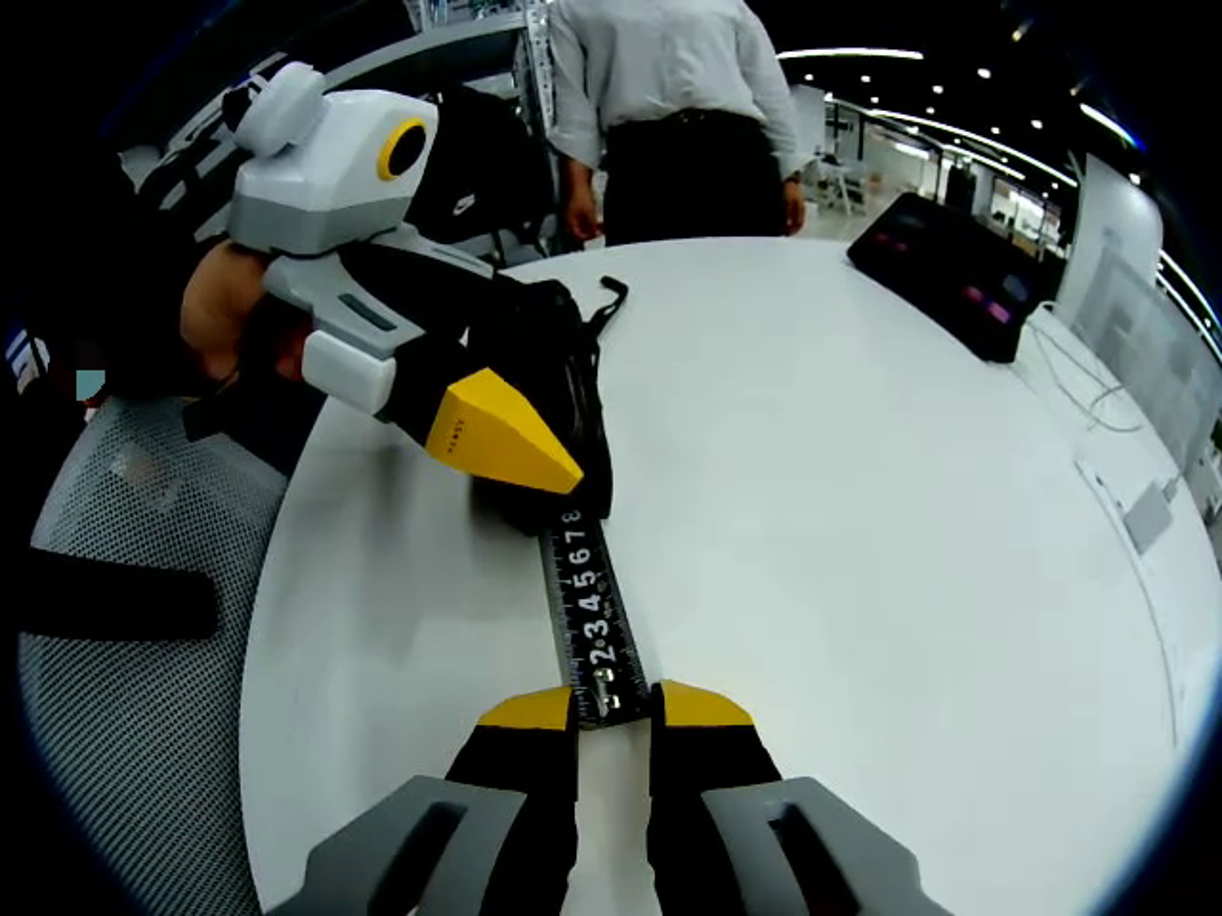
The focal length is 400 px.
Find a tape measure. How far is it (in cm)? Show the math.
Location: (592, 628)
Edges: (554, 630), (622, 610)
Size in the image = √((622 − 554)² + (630 − 610)²) = 71 px
Physical size ≈ 2.2 cm
Distance from the camera = focal length × physical size / size in the image = 400 × 2.2 / 71 = 12.4 cm
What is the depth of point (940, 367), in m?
0.24
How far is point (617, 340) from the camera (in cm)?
28.5
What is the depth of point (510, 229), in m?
0.87
